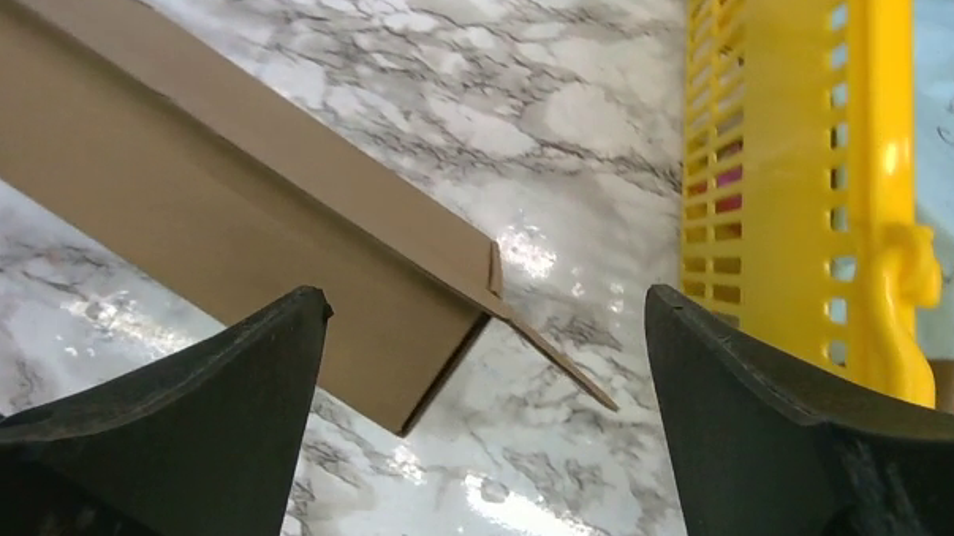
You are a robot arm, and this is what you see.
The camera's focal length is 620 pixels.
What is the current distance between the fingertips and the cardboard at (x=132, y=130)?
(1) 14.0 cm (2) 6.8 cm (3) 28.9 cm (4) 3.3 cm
(1)
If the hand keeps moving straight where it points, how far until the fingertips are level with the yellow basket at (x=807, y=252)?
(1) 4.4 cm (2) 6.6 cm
(2)
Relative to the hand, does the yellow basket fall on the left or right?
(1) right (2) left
(1)
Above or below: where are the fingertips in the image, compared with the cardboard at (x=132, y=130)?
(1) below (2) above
(1)
